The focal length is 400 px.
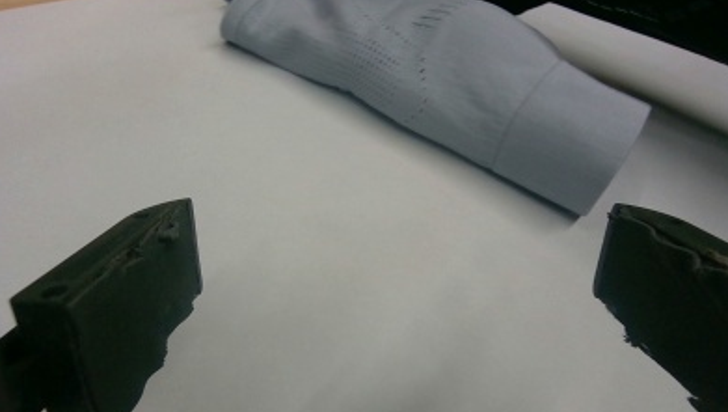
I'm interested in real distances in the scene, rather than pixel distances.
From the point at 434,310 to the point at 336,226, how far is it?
0.06 metres

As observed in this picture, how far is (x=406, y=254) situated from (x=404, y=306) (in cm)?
2.7

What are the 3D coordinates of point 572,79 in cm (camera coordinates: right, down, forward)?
(11.7, -7.1, 22.5)

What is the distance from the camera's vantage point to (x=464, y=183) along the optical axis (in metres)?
0.23

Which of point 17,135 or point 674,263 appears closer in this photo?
point 674,263

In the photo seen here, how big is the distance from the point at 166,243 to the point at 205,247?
100mm

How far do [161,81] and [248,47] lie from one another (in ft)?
0.22

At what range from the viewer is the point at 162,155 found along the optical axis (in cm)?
20.7

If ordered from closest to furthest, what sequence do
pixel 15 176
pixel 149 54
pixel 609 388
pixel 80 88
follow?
pixel 609 388, pixel 15 176, pixel 80 88, pixel 149 54

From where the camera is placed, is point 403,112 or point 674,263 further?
point 403,112

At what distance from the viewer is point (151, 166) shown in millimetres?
200

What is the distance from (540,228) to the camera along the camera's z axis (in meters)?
0.21

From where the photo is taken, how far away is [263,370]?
0.14 meters

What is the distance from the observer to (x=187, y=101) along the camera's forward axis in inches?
9.54

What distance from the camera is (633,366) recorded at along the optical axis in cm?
16.1

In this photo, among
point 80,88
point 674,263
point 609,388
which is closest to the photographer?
point 674,263

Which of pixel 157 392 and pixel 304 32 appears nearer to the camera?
pixel 157 392

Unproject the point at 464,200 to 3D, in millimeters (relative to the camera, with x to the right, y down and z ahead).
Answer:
(54, -3, 217)

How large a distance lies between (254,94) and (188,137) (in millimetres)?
57

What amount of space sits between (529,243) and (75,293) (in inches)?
7.47

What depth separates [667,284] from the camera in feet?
0.24

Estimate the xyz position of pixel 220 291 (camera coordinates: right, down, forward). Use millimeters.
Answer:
(-57, 34, 159)

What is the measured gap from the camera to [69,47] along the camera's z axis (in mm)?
267
